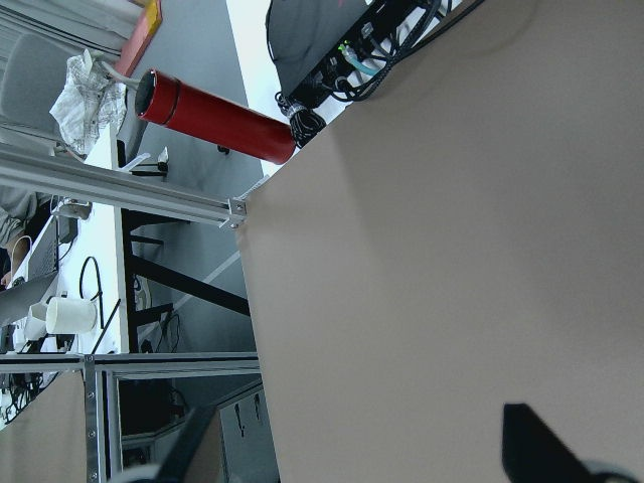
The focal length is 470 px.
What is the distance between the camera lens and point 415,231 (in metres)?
0.479

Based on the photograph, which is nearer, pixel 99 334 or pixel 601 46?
pixel 601 46

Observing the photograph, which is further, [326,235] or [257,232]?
[257,232]

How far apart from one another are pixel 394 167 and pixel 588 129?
0.631 feet

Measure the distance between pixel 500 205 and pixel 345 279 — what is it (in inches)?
7.78

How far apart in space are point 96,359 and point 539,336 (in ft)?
2.758

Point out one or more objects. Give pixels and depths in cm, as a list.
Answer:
- red cylinder (211, 115): 62.4 cm

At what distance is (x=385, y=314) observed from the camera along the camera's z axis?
1.625 ft

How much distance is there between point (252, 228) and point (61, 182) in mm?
256

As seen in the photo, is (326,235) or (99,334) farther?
(99,334)

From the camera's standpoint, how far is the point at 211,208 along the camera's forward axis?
688 mm

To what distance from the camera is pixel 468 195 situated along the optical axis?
1.446 feet

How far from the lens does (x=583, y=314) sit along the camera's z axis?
0.345m

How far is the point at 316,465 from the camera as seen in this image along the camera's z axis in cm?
53.9

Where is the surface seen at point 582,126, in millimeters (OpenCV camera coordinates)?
(209, -95, 376)

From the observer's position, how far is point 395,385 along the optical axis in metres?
0.474

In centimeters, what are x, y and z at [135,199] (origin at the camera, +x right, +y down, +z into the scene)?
(-25.1, -5.9, 62.8)

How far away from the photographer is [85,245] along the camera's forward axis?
1.614 m
